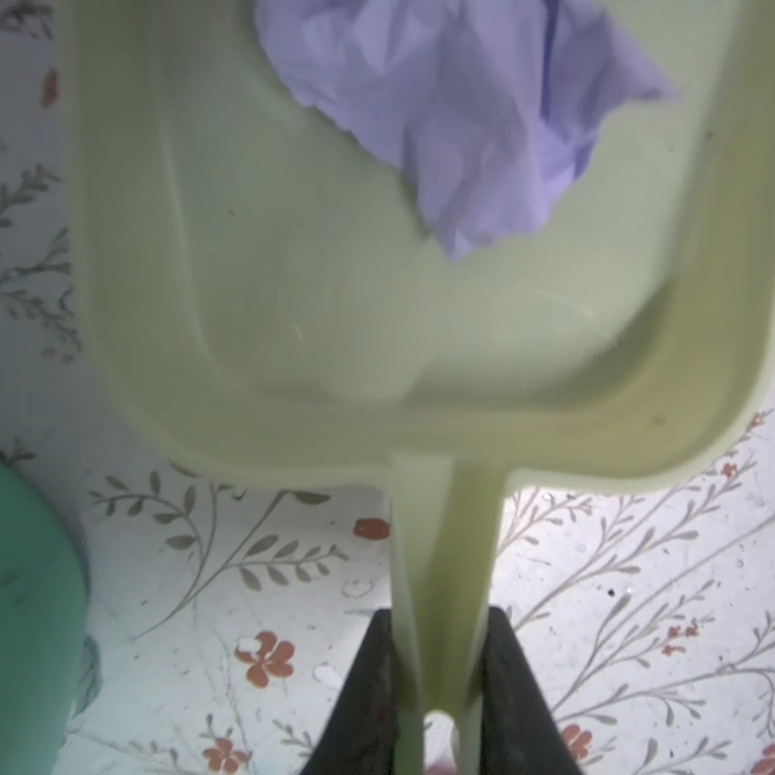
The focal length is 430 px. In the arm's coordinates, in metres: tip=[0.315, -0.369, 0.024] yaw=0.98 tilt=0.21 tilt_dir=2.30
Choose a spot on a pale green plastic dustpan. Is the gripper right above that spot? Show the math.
Pale green plastic dustpan: at (296, 345)
Where the gripper would land: (433, 636)
Gap right in the image ~ -0.028 m
Gap up in the image ~ 0.057 m
Image right, in the arm's axes = (cos(yaw), sin(yaw)) = (cos(0.98), sin(0.98)) = (0.557, 0.830)
Image up, in the arm's axes = (-sin(yaw), cos(yaw)) = (-0.830, 0.557)
Move = gap right * image right + gap up * image up = -0.028 * (0.557, 0.830) + 0.057 * (-0.830, 0.557) = (-0.063, 0.009) m
Goal = tip + move = (0.315, -0.369) + (-0.063, 0.009) = (0.252, -0.360) m
Distance to move = sqrt((-0.063)**2 + 0.009**2) = 0.064 m
Lined up (within 0.02 m)? 0.064 >= 0.02, so no
